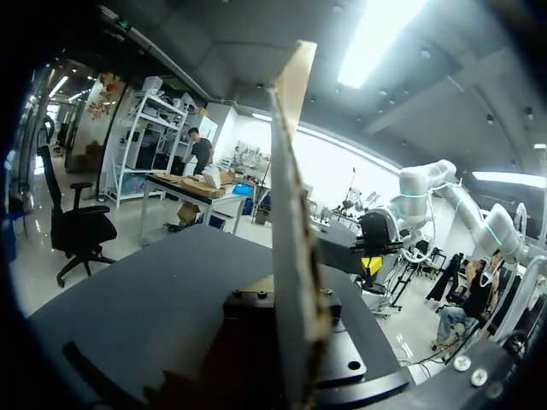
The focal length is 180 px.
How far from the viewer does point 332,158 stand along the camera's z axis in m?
4.729

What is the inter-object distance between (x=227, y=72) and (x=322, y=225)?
398.5 centimetres

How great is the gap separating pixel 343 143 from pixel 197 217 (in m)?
4.228

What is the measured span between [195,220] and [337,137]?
4008 mm

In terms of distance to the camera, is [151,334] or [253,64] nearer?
[151,334]

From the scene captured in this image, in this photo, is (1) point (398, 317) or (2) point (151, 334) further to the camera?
(1) point (398, 317)

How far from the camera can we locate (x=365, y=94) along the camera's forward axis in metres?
2.647

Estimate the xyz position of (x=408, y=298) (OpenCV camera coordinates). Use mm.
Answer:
(2100, 1437, 2144)

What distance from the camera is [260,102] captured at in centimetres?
409.7

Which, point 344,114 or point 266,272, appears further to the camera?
point 344,114

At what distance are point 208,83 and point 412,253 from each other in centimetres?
503.8

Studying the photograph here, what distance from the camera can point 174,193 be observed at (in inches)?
49.90

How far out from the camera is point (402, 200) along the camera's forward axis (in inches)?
19.72

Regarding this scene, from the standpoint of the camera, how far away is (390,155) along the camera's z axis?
167.02 inches

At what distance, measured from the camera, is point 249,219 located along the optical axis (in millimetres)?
3865

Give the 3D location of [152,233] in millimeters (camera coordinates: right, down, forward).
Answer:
(-1418, 246, 1603)

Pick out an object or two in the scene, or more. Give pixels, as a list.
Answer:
- cardboard (291, 257)

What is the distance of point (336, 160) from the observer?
4733mm
